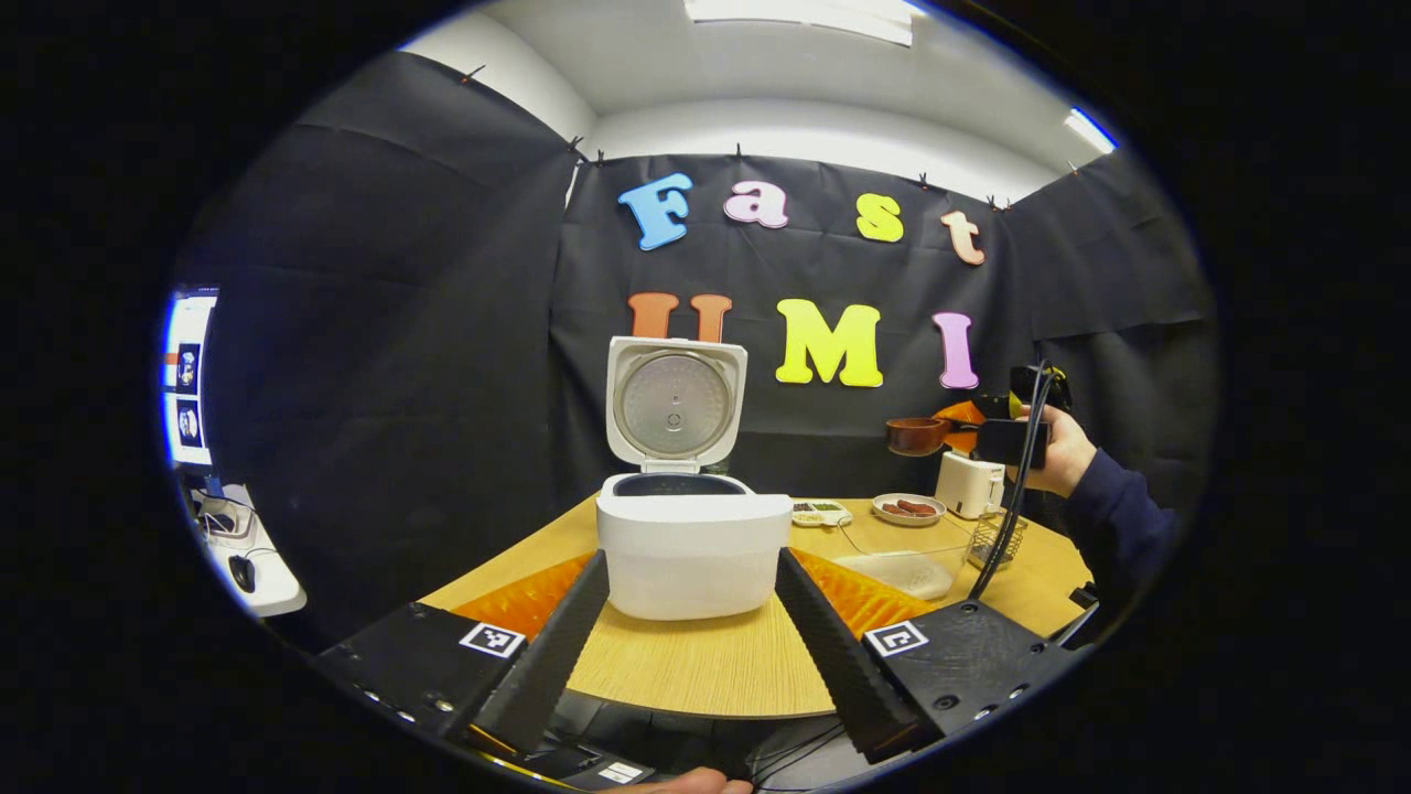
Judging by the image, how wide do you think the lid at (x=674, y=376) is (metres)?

Roughly 0.221 metres

